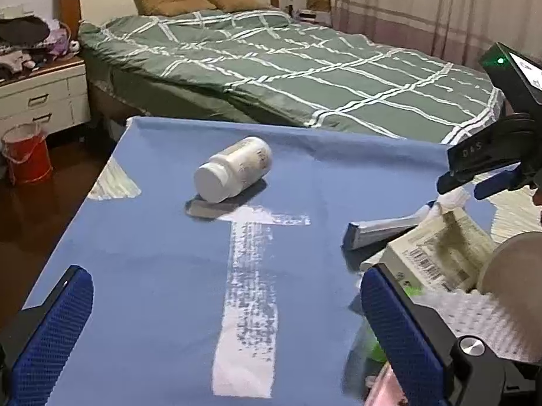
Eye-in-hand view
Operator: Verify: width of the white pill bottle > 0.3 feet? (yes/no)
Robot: No
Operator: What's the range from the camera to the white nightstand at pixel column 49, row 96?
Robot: 5.8 feet
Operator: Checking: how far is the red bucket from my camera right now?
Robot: 5.2 feet
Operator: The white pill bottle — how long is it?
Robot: 0.3 feet
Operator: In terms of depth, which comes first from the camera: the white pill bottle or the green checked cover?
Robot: The white pill bottle
